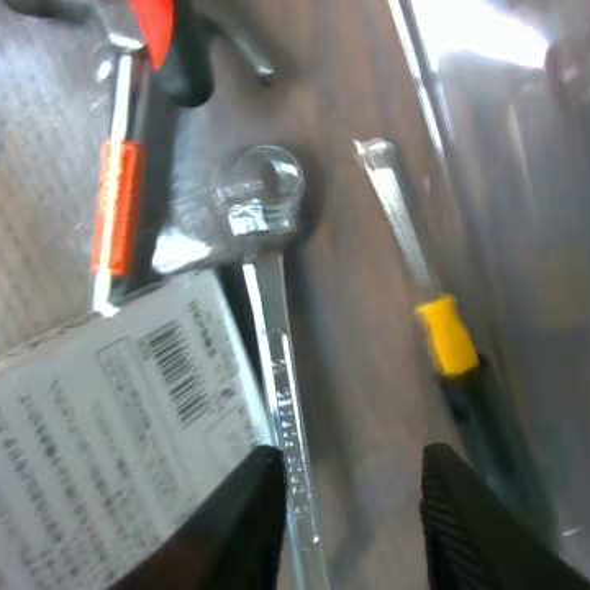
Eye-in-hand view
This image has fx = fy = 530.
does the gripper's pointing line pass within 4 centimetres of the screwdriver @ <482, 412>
No.
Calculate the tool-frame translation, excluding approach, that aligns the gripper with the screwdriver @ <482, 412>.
Right: 4.7 centimetres, down: 4.2 centimetres.
